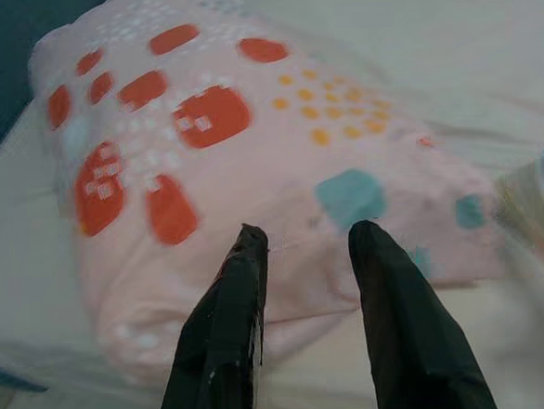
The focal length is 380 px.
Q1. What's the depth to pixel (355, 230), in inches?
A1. Roughly 4.3 inches.

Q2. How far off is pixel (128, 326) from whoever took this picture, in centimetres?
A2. Roughly 29.2 centimetres.

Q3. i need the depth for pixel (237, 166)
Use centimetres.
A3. Roughly 29.9 centimetres.

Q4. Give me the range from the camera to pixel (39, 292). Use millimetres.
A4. Roughly 473 millimetres.

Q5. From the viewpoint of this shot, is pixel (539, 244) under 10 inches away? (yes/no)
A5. No.

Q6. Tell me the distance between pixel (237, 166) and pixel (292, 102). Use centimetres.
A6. Roughly 7.8 centimetres.

